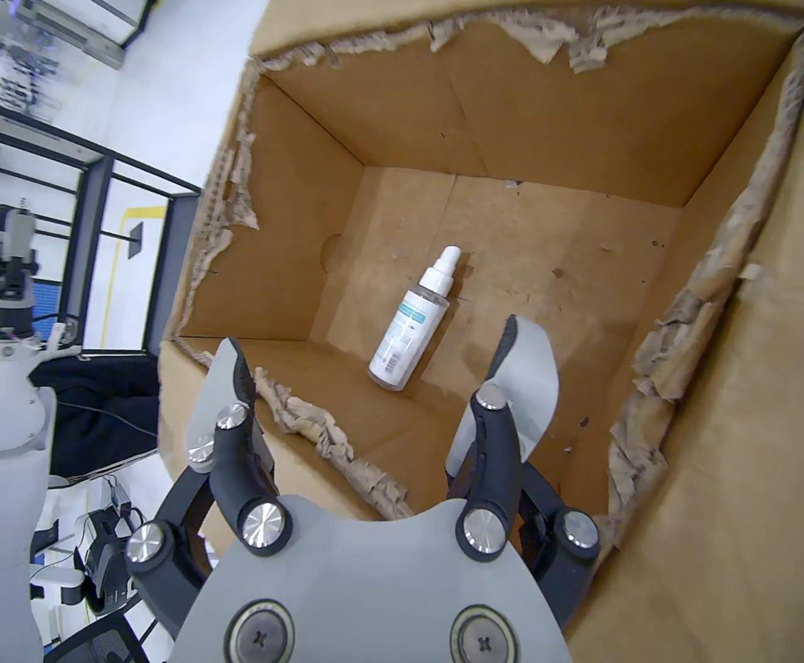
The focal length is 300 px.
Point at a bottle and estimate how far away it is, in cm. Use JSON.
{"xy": [423, 307], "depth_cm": 26.2}
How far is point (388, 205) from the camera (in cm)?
31.9
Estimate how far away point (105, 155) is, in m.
0.93
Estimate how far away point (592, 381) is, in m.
0.21
